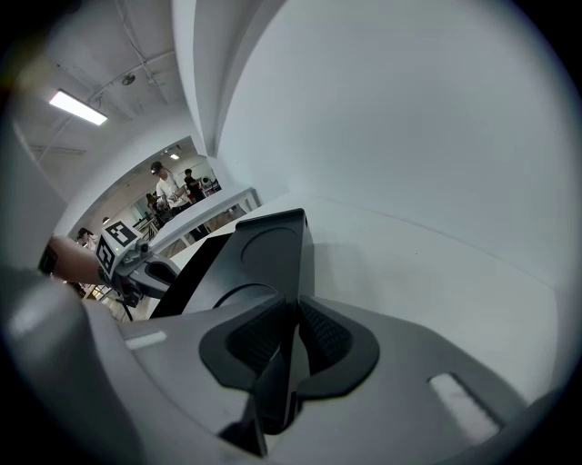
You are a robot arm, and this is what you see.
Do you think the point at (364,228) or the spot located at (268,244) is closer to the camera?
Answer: The spot located at (268,244)
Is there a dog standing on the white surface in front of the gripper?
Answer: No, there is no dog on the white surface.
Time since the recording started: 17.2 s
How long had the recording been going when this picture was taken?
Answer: 17.2 seconds
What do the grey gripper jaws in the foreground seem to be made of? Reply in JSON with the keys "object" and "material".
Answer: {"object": "gripper jaws", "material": "plastic"}
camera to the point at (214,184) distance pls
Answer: About 336 cm
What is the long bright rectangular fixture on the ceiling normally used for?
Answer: Lighting the room
